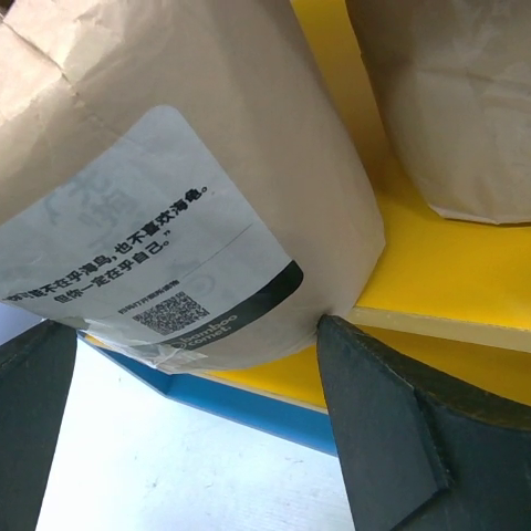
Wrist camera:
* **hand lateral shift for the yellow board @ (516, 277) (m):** right by 0.088
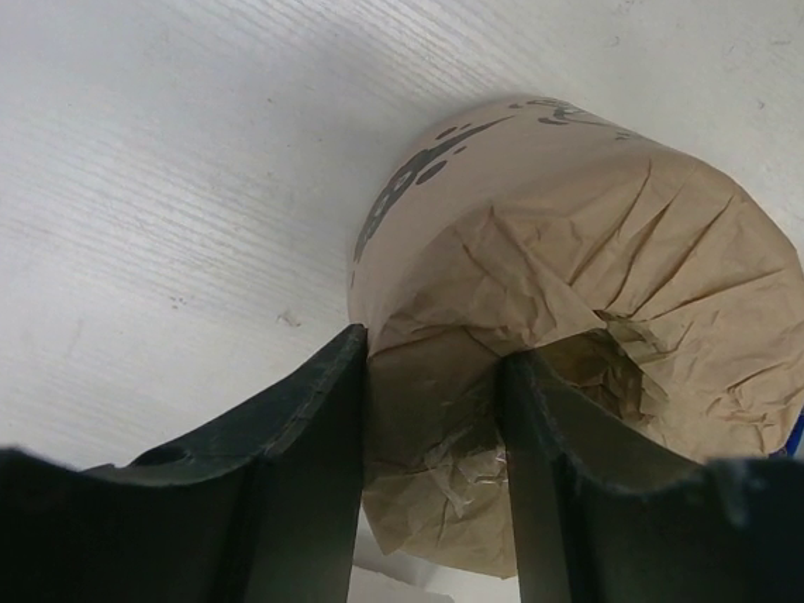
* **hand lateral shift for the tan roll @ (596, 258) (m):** right by 0.033
